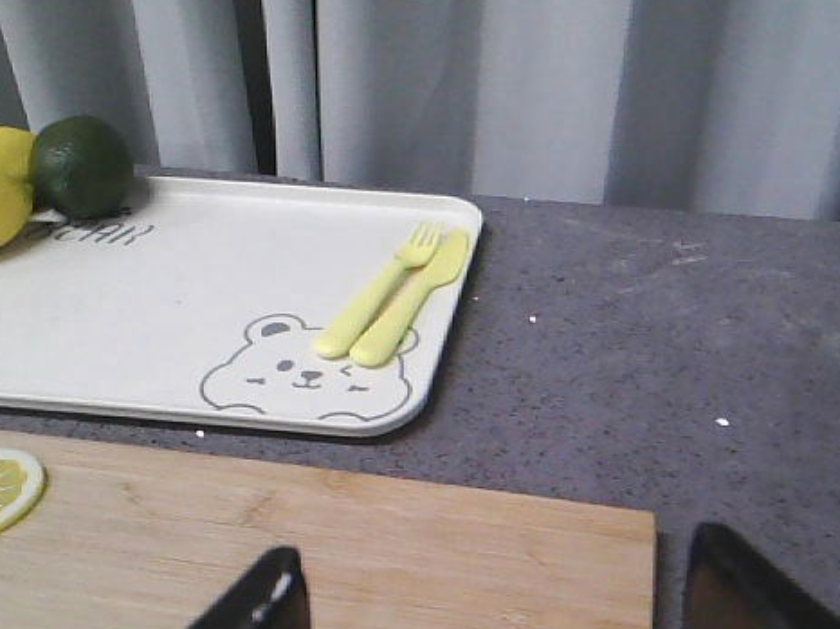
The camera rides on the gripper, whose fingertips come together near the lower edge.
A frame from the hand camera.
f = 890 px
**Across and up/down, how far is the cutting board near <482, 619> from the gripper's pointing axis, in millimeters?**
6 mm left, 144 mm down

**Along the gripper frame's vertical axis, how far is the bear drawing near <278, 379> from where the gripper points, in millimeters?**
111 mm down

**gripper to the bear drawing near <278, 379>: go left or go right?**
left

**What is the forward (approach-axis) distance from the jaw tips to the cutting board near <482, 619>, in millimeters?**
189 mm

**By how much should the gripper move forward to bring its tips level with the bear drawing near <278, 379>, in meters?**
0.356 m

